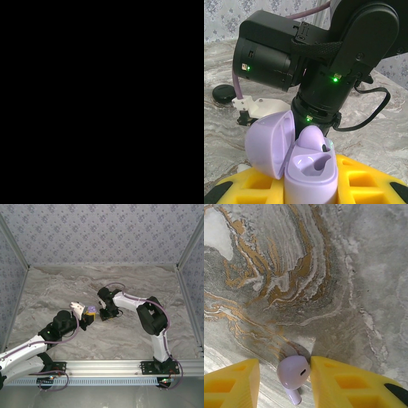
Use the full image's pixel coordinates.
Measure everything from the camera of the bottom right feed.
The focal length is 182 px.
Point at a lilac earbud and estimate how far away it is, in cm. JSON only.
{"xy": [292, 372], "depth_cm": 8.6}
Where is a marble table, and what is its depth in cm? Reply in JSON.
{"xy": [273, 254], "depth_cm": 7.6}
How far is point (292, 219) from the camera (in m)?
0.069
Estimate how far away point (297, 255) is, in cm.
7.4
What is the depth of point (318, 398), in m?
0.076
